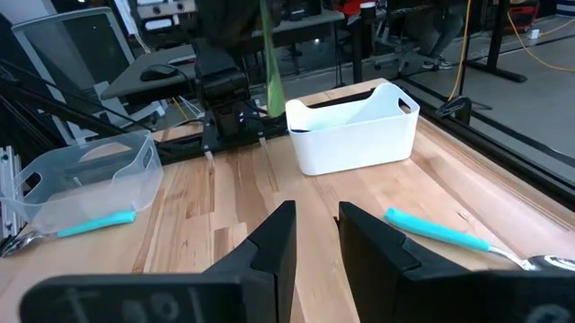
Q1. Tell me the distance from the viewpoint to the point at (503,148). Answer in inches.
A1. 16.3 inches

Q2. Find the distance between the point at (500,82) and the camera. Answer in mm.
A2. 2561 millimetres

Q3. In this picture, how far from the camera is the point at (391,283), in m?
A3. 0.061 metres

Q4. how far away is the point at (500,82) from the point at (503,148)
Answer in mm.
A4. 2728 millimetres

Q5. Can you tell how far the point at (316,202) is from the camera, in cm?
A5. 40.9 centimetres

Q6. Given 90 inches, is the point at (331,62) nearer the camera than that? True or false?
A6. false

